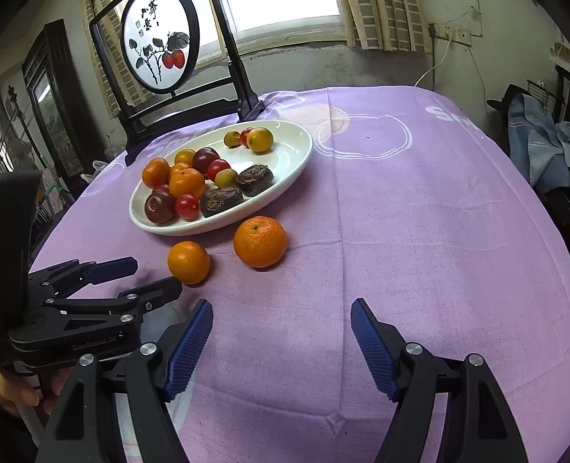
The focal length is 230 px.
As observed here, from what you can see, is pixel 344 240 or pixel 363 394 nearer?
pixel 363 394

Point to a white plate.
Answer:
(190, 232)

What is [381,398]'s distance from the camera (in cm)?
10.3

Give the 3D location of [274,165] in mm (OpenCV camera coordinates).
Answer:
(-13, -84, 291)

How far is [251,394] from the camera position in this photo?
0.123m

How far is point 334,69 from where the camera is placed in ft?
2.735

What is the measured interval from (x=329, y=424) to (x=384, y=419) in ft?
0.108

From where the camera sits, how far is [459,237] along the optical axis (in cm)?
16.3

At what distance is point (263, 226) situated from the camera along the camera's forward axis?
0.185 metres

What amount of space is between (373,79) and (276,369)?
1.109m

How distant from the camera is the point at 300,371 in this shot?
12.9 cm

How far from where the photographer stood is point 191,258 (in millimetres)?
182

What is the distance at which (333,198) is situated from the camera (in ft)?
0.761

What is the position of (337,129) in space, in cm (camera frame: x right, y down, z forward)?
(8.0, -15.7, 32.8)

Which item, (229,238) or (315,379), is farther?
(229,238)

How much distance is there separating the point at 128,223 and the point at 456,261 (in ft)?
1.307

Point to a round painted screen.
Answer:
(160, 48)

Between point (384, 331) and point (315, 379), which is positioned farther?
point (315, 379)

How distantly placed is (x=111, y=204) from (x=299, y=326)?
411 millimetres
